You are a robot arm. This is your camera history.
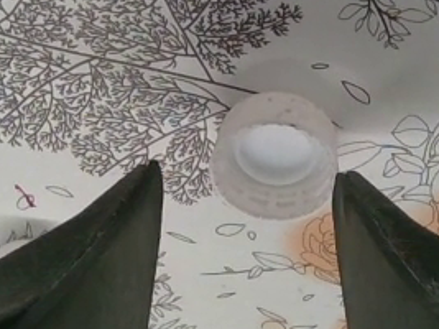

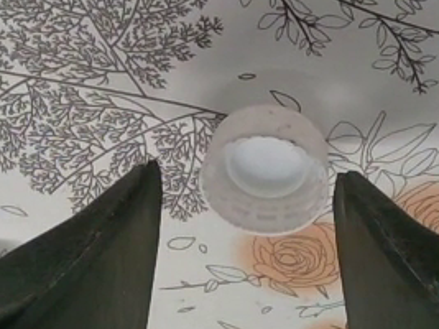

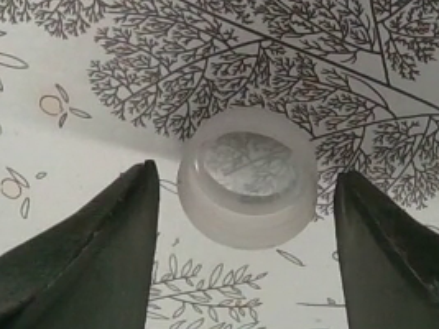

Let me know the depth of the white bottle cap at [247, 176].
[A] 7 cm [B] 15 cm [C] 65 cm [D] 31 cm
B
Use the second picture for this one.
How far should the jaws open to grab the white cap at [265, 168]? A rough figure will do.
3 cm
